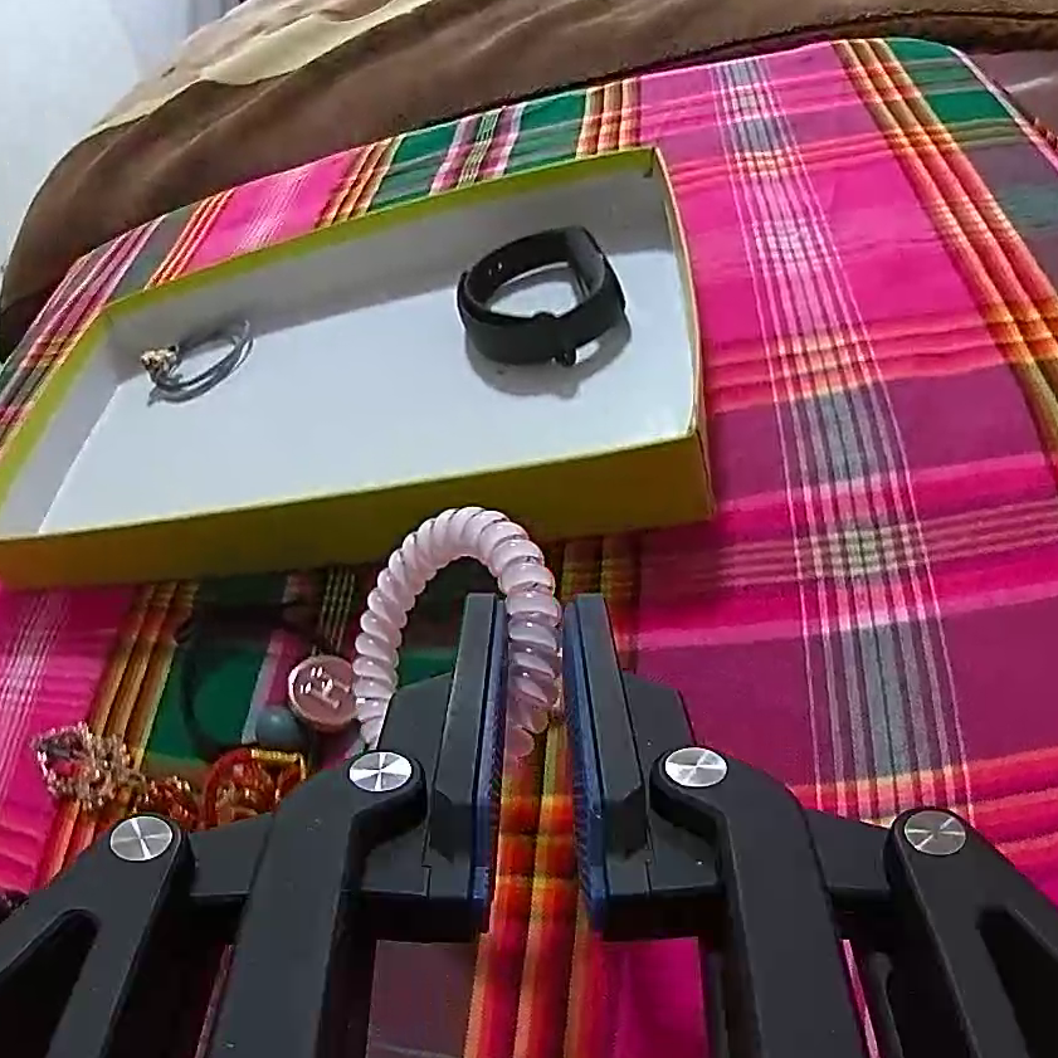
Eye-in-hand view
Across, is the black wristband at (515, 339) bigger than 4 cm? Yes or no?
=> yes
